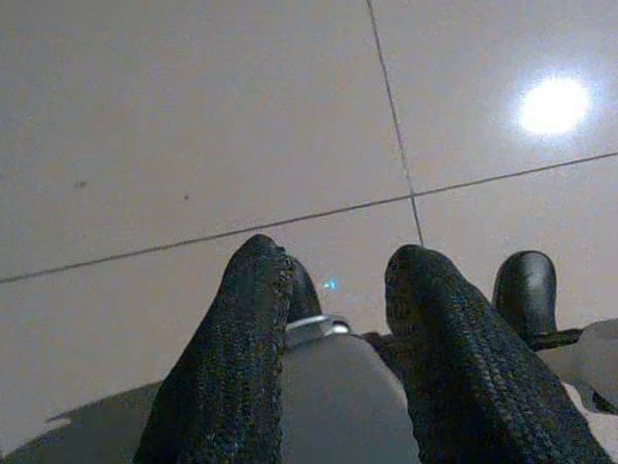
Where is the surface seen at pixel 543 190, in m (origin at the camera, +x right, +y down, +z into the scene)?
(0.298, -0.053, 0.616)

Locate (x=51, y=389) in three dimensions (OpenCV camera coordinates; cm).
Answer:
(-31.1, 19.0, 56.8)

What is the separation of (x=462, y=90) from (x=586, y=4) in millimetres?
202

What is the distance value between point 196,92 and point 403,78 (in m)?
0.259

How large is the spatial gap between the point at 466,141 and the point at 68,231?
507mm

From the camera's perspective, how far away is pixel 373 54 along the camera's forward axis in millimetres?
606

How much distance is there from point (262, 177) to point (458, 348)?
1.756ft

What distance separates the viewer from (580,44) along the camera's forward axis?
0.626m

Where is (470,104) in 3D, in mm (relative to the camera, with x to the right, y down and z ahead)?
(204, -162, 613)

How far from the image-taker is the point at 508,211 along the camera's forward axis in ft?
2.011

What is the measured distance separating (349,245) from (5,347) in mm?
438

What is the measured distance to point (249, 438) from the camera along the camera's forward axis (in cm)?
6.0

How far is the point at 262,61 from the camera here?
59.6cm

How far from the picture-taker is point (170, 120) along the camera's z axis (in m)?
0.586

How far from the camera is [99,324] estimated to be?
1.886 ft

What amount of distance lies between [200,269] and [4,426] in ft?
0.994

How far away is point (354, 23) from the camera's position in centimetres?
60.5

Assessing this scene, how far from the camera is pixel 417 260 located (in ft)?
0.292
